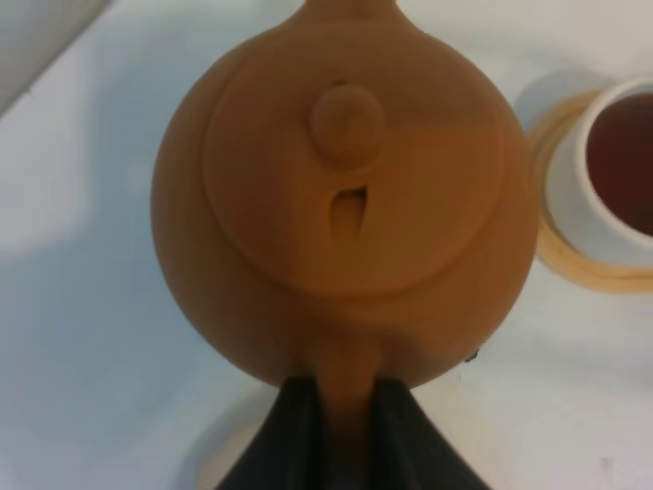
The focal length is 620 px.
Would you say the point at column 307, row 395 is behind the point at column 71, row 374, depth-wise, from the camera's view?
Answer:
Nope
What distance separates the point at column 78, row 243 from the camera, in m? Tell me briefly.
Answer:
About 0.24 m.
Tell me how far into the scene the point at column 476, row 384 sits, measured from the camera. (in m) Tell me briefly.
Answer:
Somewhere near 0.22 m.
